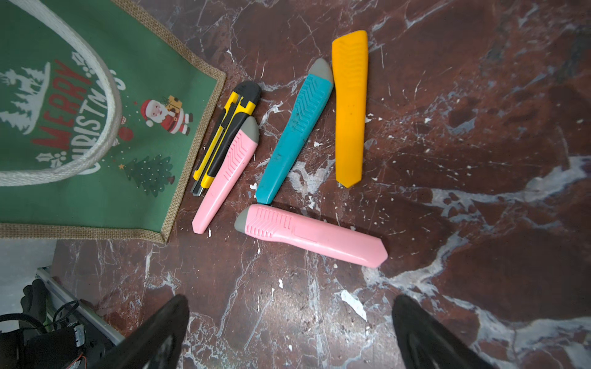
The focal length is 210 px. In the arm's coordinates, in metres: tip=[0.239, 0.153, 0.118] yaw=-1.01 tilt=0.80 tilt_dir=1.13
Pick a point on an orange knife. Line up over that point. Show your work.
Orange knife: at (350, 105)
Where the gripper would land: (347, 266)
Offset right in the image ≈ 0.013 m
Offset up in the image ≈ 0.137 m
Image right, in the arm's axes = (cos(yaw), sin(yaw)) = (cos(-1.01), sin(-1.01)) = (0.532, -0.847)
Image up, in the arm's axes = (-sin(yaw), cos(yaw)) = (0.847, 0.532)
Move = offset right * image right + offset up * image up = 0.013 * (0.532, -0.847) + 0.137 * (0.847, 0.532) = (0.123, 0.062) m
Target = tip + move = (0.239, 0.153) + (0.123, 0.062) = (0.362, 0.215) m
Distance to move = sqrt(0.123^2 + 0.062^2) = 0.138 m
Lined up already (within 0.02 m)? 0.138 >= 0.02, so no
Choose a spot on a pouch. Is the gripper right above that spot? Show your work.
Pouch: at (95, 127)
Where the gripper would land: (347, 266)
Offset right in the image ≈ -0.242 m
Offset up in the image ≈ 0.130 m
Image right, in the arm's axes = (cos(yaw), sin(yaw)) = (cos(-1.01), sin(-1.01)) = (0.532, -0.847)
Image up, in the arm's axes = (-sin(yaw), cos(yaw)) = (0.847, 0.532)
Move = offset right * image right + offset up * image up = -0.242 * (0.532, -0.847) + 0.130 * (0.847, 0.532) = (-0.019, 0.274) m
Target = tip + move = (0.239, 0.153) + (-0.019, 0.274) = (0.220, 0.427) m
Distance to move = sqrt((-0.019)^2 + 0.274^2) = 0.275 m
Lined up (within 0.02 m)? 0.275 >= 0.02, so no
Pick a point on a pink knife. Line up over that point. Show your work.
Pink knife: at (313, 236)
Where the gripper would land: (347, 266)
Offset right in the image ≈ -0.027 m
Offset up in the image ≈ 0.024 m
Image right, in the arm's axes = (cos(yaw), sin(yaw)) = (cos(-1.01), sin(-1.01)) = (0.532, -0.847)
Image up, in the arm's axes = (-sin(yaw), cos(yaw)) = (0.847, 0.532)
Move = offset right * image right + offset up * image up = -0.027 * (0.532, -0.847) + 0.024 * (0.847, 0.532) = (0.006, 0.036) m
Target = tip + move = (0.239, 0.153) + (0.006, 0.036) = (0.245, 0.189) m
Distance to move = sqrt(0.006^2 + 0.036^2) = 0.036 m
Lined up already (within 0.02 m)? 0.036 >= 0.02, so no
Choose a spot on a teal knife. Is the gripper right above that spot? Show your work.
Teal knife: at (294, 130)
Where the gripper would land: (347, 266)
Offset right in the image ≈ -0.046 m
Offset up in the image ≈ 0.126 m
Image right, in the arm's axes = (cos(yaw), sin(yaw)) = (cos(-1.01), sin(-1.01)) = (0.532, -0.847)
Image up, in the arm's axes = (-sin(yaw), cos(yaw)) = (0.847, 0.532)
Move = offset right * image right + offset up * image up = -0.046 * (0.532, -0.847) + 0.126 * (0.847, 0.532) = (0.082, 0.106) m
Target = tip + move = (0.239, 0.153) + (0.082, 0.106) = (0.321, 0.259) m
Distance to move = sqrt(0.082^2 + 0.106^2) = 0.134 m
Lined up (within 0.02 m)? 0.134 >= 0.02, so no
